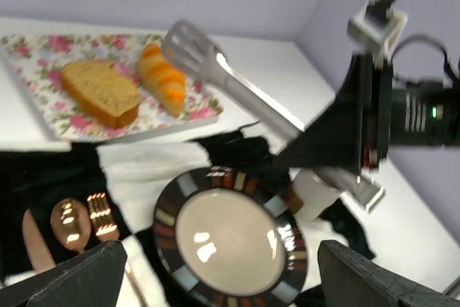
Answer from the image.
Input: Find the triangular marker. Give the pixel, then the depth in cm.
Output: No triangular marker in view, so I can't say.
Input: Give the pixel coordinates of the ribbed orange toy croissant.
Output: (164, 77)
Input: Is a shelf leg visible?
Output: nope
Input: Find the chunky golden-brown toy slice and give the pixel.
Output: (102, 91)
